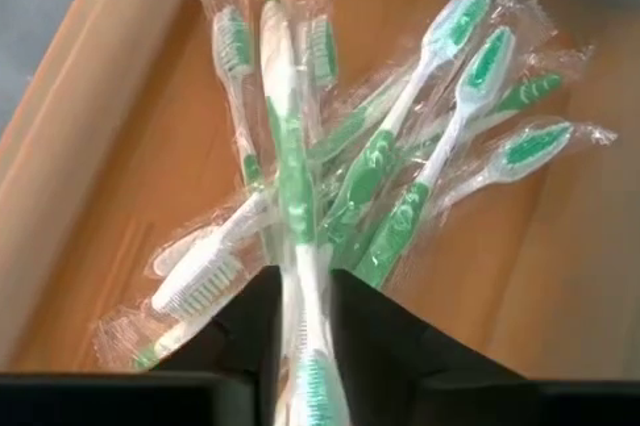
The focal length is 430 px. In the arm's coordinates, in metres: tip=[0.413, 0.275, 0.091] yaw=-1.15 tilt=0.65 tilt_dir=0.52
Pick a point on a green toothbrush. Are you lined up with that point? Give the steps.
Green toothbrush: at (291, 230)
Going straight down, the gripper lands at: (306, 305)
Error right in the image ≈ -0.005 m
Error up in the image ≈ 0.024 m
Image right, in the arm's axes = (cos(yaw), sin(yaw)) = (cos(-1.15), sin(-1.15)) = (0.408, -0.913)
Image up, in the arm's axes = (-sin(yaw), cos(yaw)) = (0.913, 0.408)
Move = error right × image right + error up × image up = -0.005 × (0.408, -0.913) + 0.024 × (0.913, 0.408) = (0.020, 0.014) m
Target = tip + move = (0.413, 0.275) + (0.020, 0.014) = (0.433, 0.289) m
Distance to move = √(0.020² + 0.014²) = 0.024 m
Lined up (within 0.02 m)? 0.024 ≥ 0.02, so no
